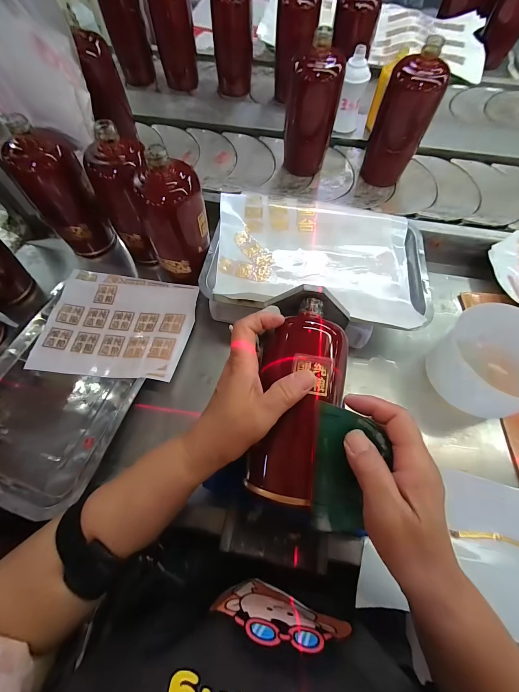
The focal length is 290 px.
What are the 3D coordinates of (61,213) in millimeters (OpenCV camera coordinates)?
(-293, -196, 421)

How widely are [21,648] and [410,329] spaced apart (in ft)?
1.457

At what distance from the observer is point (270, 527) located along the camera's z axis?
11.90 inches

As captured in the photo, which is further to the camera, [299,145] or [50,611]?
[299,145]

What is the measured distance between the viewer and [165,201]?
1.108 ft

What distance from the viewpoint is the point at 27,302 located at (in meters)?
0.451

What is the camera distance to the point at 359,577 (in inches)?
11.52

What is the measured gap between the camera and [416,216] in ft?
1.658

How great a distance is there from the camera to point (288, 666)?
0.646 feet

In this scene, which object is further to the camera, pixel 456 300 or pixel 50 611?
pixel 456 300

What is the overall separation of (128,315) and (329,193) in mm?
408

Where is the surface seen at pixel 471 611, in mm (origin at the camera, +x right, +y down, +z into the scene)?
(137, 171, 195)

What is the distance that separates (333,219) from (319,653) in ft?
1.606

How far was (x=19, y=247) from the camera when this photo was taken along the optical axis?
1.573 feet

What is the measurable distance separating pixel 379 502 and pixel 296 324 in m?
0.162

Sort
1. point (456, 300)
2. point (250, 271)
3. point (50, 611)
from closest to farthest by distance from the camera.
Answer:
point (50, 611), point (250, 271), point (456, 300)

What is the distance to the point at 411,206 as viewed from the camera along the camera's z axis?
0.515 m

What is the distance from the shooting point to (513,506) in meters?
0.334

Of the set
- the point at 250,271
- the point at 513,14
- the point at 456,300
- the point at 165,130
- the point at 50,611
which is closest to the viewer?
the point at 50,611

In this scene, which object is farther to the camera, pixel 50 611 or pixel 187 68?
pixel 187 68

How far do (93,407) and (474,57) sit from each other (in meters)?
1.085

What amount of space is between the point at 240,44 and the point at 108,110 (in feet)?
1.079

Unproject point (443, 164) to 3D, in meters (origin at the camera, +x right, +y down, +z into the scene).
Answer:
(0.353, -0.349, 0.559)
